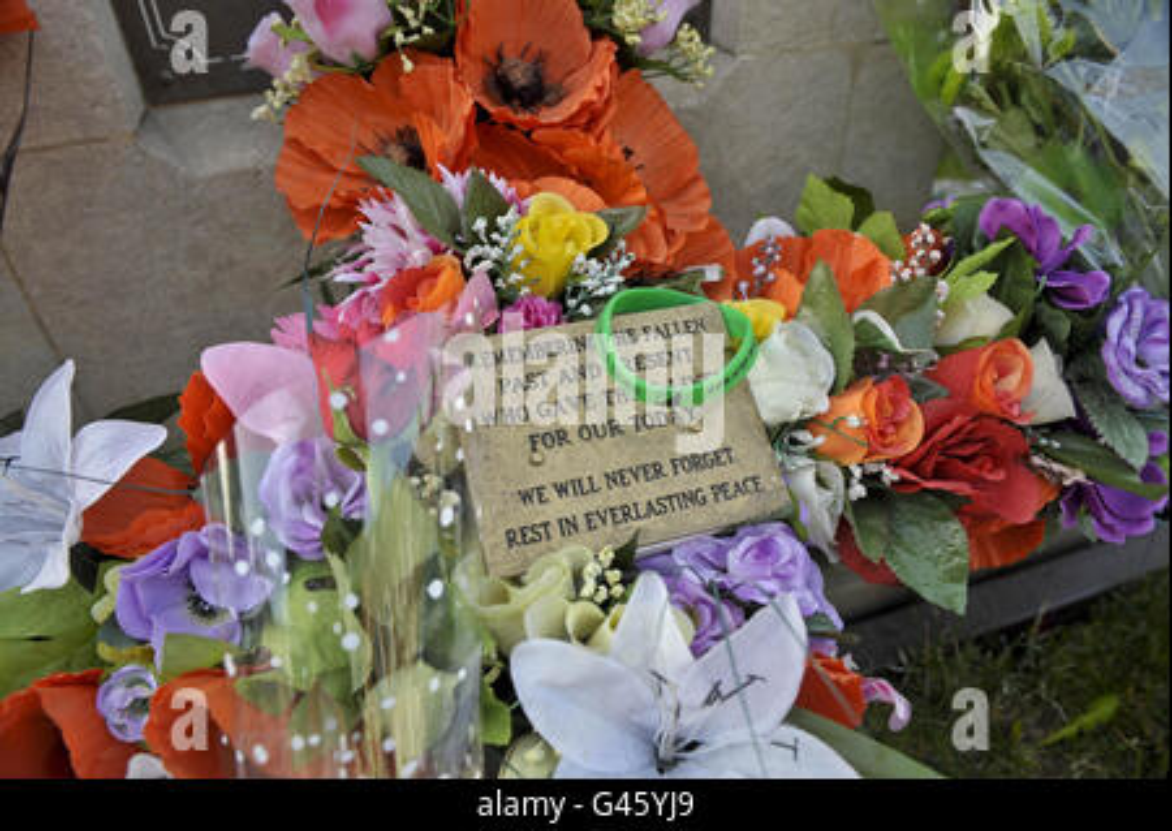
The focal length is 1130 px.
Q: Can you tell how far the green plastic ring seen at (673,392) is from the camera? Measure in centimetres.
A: 45.8 centimetres.
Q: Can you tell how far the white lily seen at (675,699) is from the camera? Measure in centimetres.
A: 38.7 centimetres.
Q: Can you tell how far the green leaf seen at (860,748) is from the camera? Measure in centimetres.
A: 40.0 centimetres.
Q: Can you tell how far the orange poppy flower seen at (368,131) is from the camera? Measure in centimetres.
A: 52.4 centimetres.
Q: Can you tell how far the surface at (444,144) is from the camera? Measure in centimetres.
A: 49.2 centimetres.
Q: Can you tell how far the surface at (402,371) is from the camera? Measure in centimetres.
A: 40.0 centimetres.
